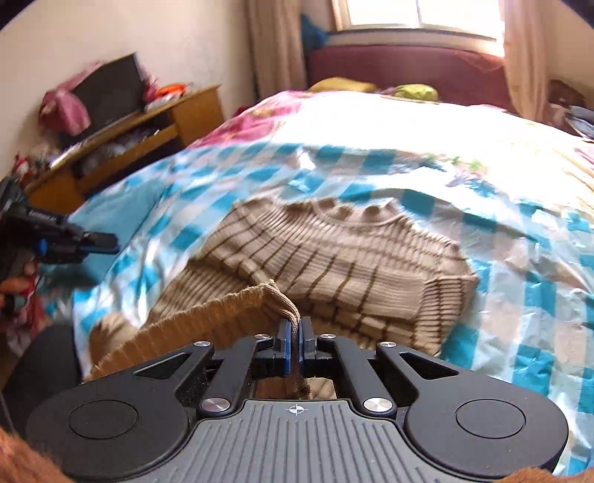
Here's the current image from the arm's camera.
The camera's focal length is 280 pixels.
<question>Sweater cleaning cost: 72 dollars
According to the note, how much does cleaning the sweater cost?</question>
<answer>72 dollars</answer>
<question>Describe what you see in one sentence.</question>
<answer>A black and grey gripper holds part of a brown ribbed sweater over a bed with a blue-and-white checked sheet, with a window behind the bed and a wooden cabinet to the left.</answer>
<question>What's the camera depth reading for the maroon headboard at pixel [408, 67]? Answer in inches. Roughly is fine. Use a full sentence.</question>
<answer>The distance between the camera and the maroon headboard at pixel [408, 67] comes out to 62 in.</answer>
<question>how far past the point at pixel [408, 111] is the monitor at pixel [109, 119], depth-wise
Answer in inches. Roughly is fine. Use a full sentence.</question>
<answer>The front-to-back separation from the point at pixel [408, 111] back to the monitor at pixel [109, 119] is 14 in.</answer>
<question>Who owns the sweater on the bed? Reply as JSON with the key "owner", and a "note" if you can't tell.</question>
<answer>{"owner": null, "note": "can't tell from the photo"}</answer>
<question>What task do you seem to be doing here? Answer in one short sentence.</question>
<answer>I seem to be folding a sweater on a bed.</answer>
